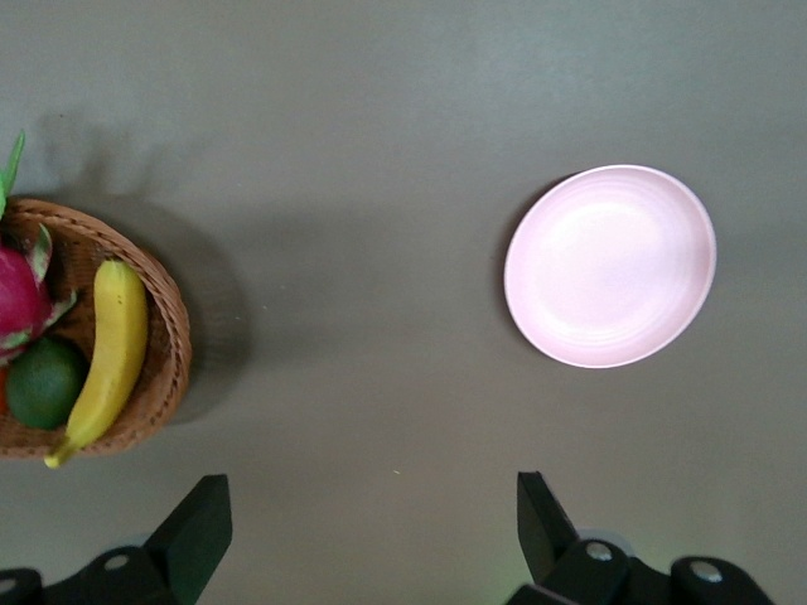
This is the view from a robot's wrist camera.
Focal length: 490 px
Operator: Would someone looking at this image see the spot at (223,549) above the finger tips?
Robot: No.
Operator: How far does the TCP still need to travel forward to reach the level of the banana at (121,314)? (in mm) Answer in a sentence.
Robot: The forward distance from the fingertips along the gripper's pointing direction to the banana at (121,314) is 269 mm.
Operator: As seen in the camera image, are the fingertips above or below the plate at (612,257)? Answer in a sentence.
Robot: In the camera image, the fingertips are below the plate at (612,257).
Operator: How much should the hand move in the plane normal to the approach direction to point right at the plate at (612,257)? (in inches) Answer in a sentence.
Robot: To center the plate at (612,257) on the tool axis, the gripper moves 8.4 in right and 2.7 in up.
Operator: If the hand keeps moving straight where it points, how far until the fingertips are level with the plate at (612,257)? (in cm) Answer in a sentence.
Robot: The forward offset of the plate at (612,257) from the gripper's fingertips along the approach axis is 31.6 cm.
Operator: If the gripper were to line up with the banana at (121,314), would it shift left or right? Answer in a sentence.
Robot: The banana at (121,314) is positioned to the gripper's left.
